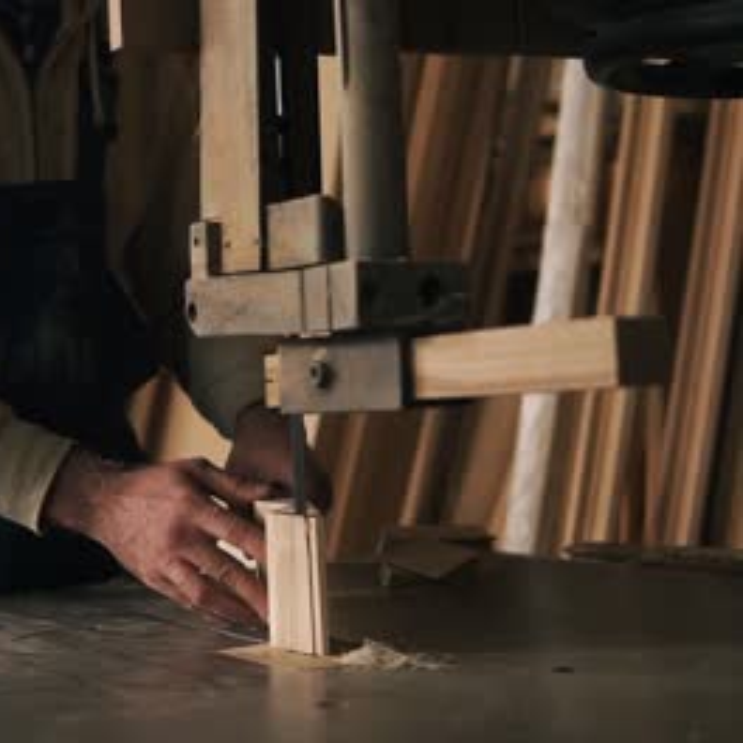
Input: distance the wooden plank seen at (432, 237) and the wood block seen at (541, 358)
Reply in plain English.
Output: The direct distance between the wooden plank seen at (432, 237) and the wood block seen at (541, 358) works out to 5.6 feet.
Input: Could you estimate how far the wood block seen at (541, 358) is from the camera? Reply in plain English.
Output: In camera coordinates, the wood block seen at (541, 358) has a depth of 6.9 feet.
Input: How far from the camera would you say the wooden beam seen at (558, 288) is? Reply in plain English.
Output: The wooden beam seen at (558, 288) lies at roughly 11.9 feet from the camera.
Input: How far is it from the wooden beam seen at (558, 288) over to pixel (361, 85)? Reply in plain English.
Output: The distance separating the wooden beam seen at (558, 288) and pixel (361, 85) is roughly 4.7 feet.
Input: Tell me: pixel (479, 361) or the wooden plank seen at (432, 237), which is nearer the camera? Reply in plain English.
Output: Weighing pixel (479, 361) against the wooden plank seen at (432, 237) for camera distance, the nearer is pixel (479, 361).
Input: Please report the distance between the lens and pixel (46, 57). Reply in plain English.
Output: In camera coordinates, pixel (46, 57) has a depth of 9.2 feet.
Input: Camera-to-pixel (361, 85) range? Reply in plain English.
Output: Looking through the camera, pixel (361, 85) is about 7.4 feet away.
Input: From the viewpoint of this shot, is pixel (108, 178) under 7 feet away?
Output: No.
